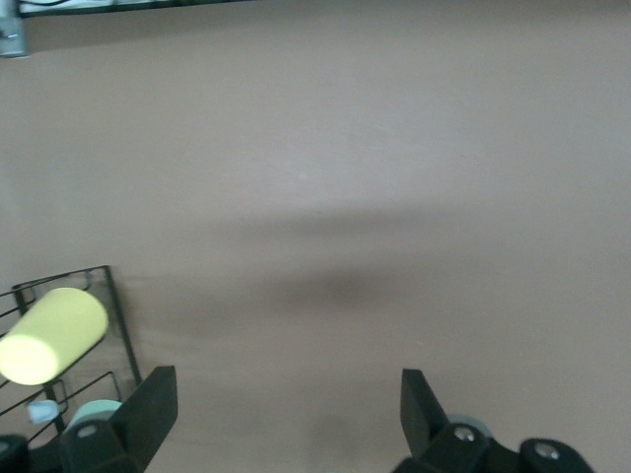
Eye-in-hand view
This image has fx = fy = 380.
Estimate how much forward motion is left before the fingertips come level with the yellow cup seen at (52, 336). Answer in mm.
196 mm.

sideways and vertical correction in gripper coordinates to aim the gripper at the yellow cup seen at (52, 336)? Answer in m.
0.242 m to the left and 0.058 m down.

